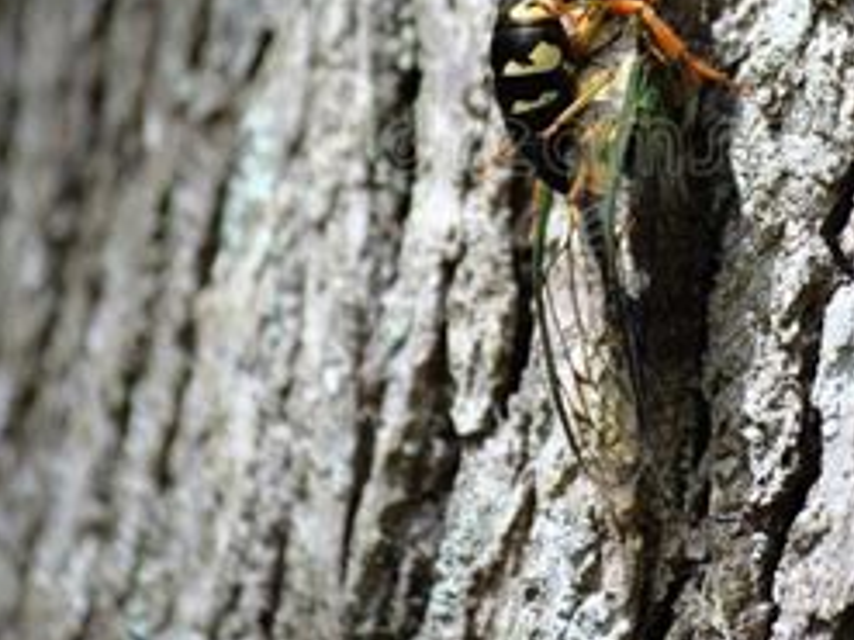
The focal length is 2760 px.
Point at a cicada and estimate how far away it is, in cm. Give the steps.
Location: (603, 261)
Endpoints: (603, 12), (610, 510)
Span in the image = sqrt((610 - 603)^2 + (510 - 12)^2) = 498 px
Physical span: about 4.9 cm
Distance from the camera = focal length * physical span / span in the image = 2760 * 4.9 / 498 = 27.2 cm
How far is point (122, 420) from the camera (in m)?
0.32
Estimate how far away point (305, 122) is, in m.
0.30
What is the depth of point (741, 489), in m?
0.25
